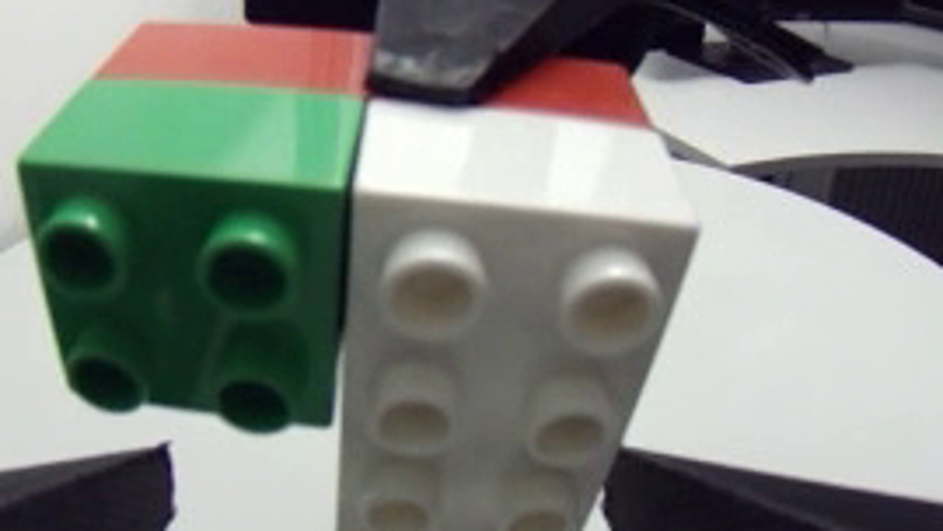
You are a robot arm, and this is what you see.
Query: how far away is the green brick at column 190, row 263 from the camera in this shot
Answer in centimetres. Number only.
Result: 7.1
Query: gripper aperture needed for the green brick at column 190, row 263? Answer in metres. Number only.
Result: 0.029
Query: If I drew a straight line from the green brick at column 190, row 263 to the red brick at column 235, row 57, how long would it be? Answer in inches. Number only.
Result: 1.1
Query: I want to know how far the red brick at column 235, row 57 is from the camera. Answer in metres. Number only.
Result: 0.087
